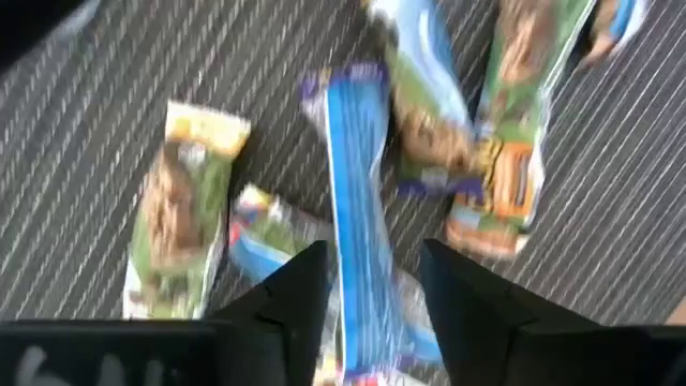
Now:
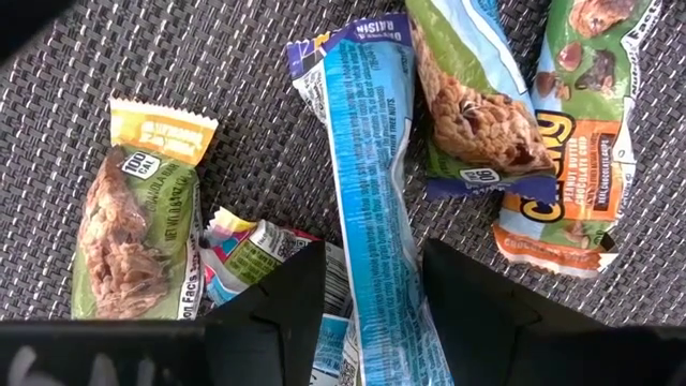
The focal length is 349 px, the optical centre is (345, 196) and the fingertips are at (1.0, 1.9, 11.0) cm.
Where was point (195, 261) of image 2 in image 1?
[223, 227]
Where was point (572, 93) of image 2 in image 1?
[501, 123]
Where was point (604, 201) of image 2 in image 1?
[520, 201]
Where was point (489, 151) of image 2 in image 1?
[440, 158]
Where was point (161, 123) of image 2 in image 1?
[207, 123]
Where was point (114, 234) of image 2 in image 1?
[168, 202]
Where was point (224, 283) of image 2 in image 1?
[244, 243]
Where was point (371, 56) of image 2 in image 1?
[360, 90]
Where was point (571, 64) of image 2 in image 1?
[501, 103]
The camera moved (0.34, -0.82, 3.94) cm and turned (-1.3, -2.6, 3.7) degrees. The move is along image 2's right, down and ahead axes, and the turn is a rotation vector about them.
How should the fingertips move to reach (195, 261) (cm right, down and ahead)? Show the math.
Same point in image 1: (223, 227)
Lens distortion: small
Without the rotation = (223, 227) rotated by (1.3, 2.6, -3.7) degrees = (243, 226)
Parallax in x = 243 - 195 = 48 px
Pixels from centre = 243 - 345 = -102 px
Depth = (focal length · move right - pixels from centre · move ahead) / parallax = (349 · 0.34 - (-102) · 3.94) / 48 = (118.66 - (-401.88)) / 48 = 520.54 / 48 = 10.8 cm
Right of the camera = (x - centre x) · depth / focal length = (195 - 345) · 10.8 / 349 = -4.6 cm
Down from the camera = (y - centre y) · depth / focal length = (261 - 196) · 10.8 / 349 = 2.0 cm
From the fingertips = (right, down, depth) - fingertips = (-4.6, 2.0, 10.8) - (1.0, 1.9, 11.0) = (-5.6, 0.1, -0.2) cm
Between the fingers? no
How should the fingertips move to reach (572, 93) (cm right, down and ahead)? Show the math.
Same point in image 1: (501, 123)
Lens distortion: small
Without the rotation = (501, 123) rotated by (1.3, 2.6, -3.7) degrees = (516, 102)
Parallax in x = 516 - 572 = -56 px
Pixels from centre = 516 - 345 = 171 px
Depth = (focal length · move right - pixels from centre · move ahead) / parallax = (349 · 0.34 - 171 · 3.94) / (-56) = (118.66 - 673.74) / (-56) = -555.08 / (-56) = 9.9 cm
Right of the camera ≈ 6.6 cm
Down from the camera ≈ -3.0 cm
From the fingertips = (right, down, depth) - fingertips = (6.6, -3.0, 9.9) - (1.0, 1.9, 11.0) = (5.6, -4.9, -1.1) cm
Between the fingers? no
